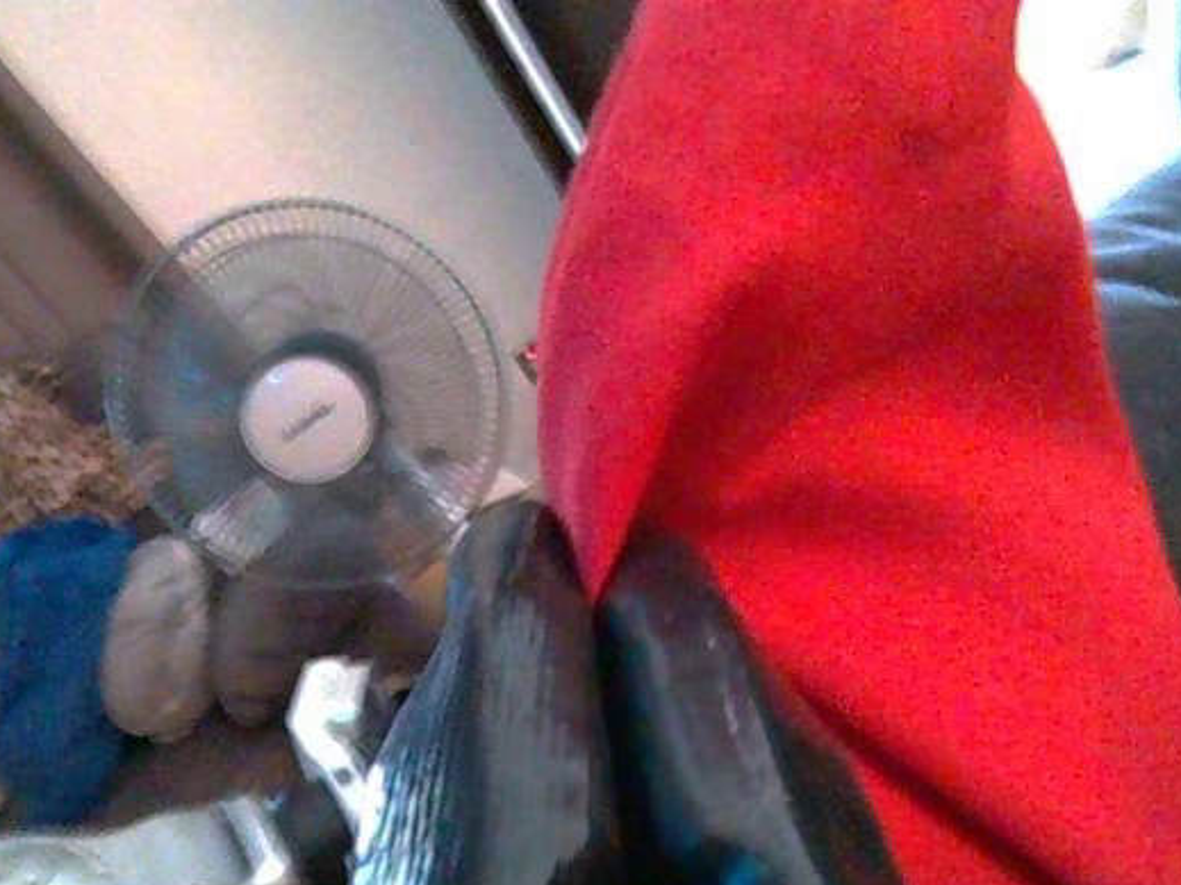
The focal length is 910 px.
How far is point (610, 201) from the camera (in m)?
0.082
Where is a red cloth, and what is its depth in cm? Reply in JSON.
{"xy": [822, 362], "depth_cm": 9.3}
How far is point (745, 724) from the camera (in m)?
0.062
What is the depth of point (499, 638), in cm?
6.6
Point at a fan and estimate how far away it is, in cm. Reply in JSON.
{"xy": [306, 403], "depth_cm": 77.7}
